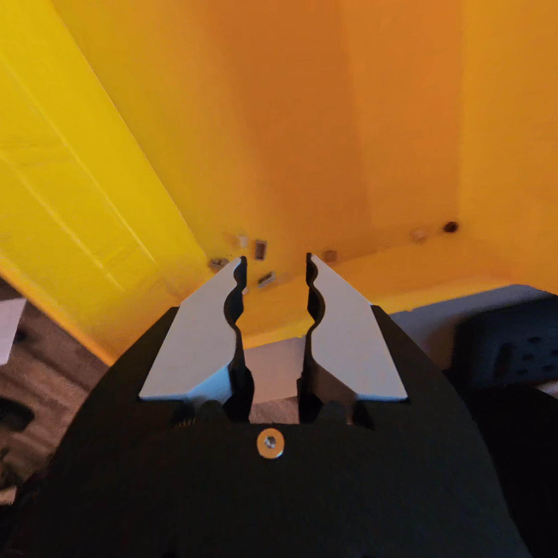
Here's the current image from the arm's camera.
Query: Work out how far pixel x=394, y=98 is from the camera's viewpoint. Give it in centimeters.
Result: About 13.2 cm
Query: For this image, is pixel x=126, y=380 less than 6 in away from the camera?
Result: Yep
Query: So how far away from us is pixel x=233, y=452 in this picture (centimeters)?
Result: About 4.9 cm
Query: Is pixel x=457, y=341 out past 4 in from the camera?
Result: Yep
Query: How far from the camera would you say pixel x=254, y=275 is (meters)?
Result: About 0.198 m
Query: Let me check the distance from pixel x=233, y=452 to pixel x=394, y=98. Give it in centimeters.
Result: About 17.6 cm
